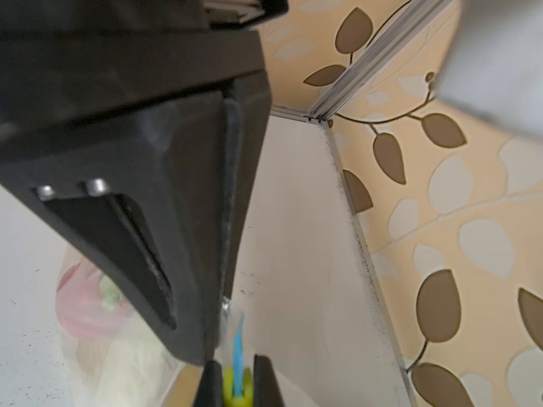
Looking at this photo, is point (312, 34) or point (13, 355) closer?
point (13, 355)

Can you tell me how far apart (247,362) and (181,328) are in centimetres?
37.5

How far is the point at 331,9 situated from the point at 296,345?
0.507 metres

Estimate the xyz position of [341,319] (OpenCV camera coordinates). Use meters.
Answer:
(0.109, 0.175, 0.548)

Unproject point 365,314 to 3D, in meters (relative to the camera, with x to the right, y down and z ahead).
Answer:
(0.155, 0.175, 0.582)

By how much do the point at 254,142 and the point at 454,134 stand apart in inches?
22.05

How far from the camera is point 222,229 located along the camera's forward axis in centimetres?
8.6

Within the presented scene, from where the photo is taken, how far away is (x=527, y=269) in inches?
18.76

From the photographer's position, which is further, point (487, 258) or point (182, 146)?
point (487, 258)

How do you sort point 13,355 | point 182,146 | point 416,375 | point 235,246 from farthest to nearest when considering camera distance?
point 416,375, point 13,355, point 235,246, point 182,146

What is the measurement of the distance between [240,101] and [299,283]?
47.9 cm

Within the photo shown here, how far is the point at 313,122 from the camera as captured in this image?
74.6 cm

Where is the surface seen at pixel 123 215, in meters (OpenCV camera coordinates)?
(-0.047, 0.003, 0.098)

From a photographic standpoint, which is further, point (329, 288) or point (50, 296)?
point (329, 288)

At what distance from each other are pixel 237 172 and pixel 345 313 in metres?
0.525

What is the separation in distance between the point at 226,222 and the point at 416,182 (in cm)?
58.3

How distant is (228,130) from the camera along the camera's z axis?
7.7 centimetres

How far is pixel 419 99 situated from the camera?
1.984 feet

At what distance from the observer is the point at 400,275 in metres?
0.623

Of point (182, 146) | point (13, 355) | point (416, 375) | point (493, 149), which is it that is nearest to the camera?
point (182, 146)

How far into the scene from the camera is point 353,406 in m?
0.498

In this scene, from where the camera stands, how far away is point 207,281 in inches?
3.33

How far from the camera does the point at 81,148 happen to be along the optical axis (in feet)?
0.196
